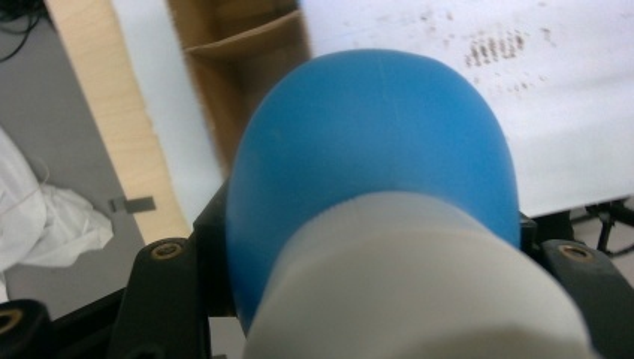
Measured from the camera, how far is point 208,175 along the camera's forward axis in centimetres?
45.5

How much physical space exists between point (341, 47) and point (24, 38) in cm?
127.2

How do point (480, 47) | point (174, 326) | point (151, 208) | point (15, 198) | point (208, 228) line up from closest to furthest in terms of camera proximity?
1. point (174, 326)
2. point (208, 228)
3. point (480, 47)
4. point (151, 208)
5. point (15, 198)

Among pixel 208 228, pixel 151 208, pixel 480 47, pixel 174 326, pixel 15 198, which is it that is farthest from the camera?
pixel 15 198

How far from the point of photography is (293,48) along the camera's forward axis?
40.4cm

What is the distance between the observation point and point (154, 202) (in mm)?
477

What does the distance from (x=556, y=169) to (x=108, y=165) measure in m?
1.315

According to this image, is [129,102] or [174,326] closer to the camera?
[174,326]

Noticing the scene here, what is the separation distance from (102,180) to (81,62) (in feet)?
3.015

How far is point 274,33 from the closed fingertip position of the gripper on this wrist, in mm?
215

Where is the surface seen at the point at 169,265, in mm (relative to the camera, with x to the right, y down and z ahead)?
(-36, 21, 80)

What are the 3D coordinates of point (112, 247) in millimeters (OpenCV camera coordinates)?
(-781, 264, 1238)

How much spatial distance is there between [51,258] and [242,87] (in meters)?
1.286

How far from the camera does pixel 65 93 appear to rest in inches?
44.32

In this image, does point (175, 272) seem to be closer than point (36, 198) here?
Yes

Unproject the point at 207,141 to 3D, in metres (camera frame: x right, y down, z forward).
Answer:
(-0.148, -0.051, 0.442)

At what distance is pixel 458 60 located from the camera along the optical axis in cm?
40.6

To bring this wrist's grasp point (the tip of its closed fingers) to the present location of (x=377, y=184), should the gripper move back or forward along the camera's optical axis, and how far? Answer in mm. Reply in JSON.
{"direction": "back", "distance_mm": 35}

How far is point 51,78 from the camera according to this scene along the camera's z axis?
1117 millimetres

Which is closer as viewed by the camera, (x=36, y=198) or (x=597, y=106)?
(x=597, y=106)

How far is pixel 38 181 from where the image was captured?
1.178m

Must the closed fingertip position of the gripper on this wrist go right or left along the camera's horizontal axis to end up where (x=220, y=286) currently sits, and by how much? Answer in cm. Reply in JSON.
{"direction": "left", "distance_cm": 3.9}

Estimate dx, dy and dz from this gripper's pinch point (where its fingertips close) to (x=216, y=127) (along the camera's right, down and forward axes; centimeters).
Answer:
(-9.6, -5.0, 16.4)

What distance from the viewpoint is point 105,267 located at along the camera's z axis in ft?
4.124

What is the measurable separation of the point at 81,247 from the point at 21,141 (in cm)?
43.8

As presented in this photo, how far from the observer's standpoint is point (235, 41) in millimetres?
256

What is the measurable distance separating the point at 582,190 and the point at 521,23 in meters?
0.244
